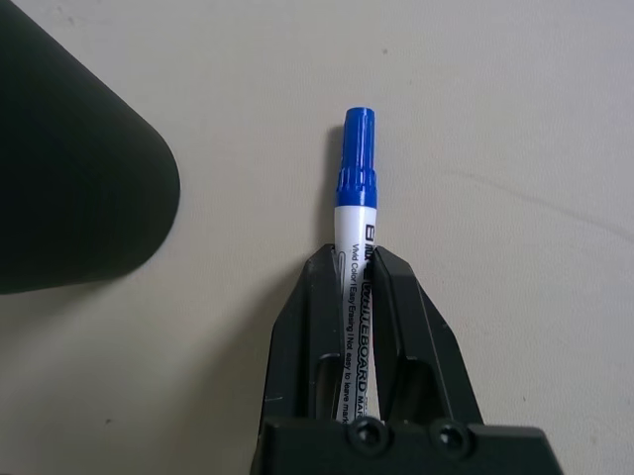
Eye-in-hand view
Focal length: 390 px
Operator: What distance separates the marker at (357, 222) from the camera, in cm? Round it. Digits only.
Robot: 12
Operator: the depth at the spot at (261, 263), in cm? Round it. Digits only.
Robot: 13
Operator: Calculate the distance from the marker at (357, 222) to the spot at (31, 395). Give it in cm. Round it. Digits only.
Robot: 13
